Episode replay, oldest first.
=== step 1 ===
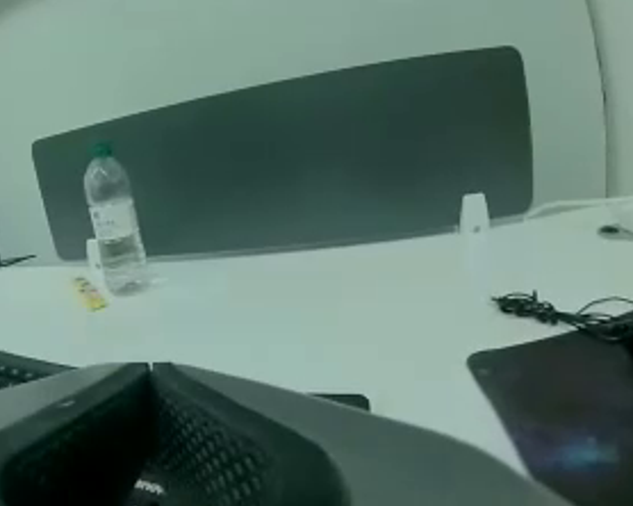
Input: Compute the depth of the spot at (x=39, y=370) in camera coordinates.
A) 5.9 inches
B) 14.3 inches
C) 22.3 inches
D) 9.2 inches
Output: D
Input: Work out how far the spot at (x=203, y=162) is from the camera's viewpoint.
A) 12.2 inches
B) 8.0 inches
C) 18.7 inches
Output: C
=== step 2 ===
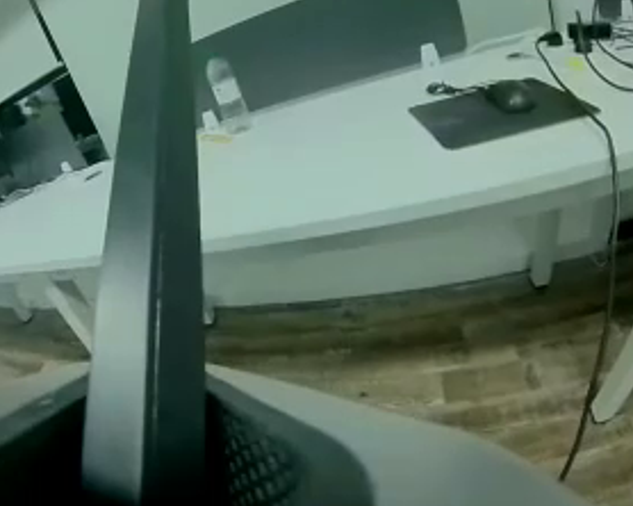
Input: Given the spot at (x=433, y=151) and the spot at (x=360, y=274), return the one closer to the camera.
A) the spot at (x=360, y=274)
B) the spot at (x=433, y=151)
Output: B
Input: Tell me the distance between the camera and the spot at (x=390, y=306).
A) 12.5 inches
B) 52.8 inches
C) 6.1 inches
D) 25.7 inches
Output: B
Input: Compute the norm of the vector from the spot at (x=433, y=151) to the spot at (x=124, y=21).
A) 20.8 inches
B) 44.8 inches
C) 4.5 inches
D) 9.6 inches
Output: B
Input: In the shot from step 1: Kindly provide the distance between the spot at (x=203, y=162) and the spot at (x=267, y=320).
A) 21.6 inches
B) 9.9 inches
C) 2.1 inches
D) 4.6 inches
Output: B
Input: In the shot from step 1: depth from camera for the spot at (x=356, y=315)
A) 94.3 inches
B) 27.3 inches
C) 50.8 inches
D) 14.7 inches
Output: D
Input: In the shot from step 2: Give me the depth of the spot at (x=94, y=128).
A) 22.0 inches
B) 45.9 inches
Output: B
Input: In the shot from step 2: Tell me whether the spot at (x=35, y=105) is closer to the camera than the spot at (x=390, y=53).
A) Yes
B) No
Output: B
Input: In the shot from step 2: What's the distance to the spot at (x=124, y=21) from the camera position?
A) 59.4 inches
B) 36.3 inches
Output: B
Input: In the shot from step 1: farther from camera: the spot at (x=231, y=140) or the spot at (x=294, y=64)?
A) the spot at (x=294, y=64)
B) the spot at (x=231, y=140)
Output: A
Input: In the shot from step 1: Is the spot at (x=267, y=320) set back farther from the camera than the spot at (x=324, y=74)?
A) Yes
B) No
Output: B
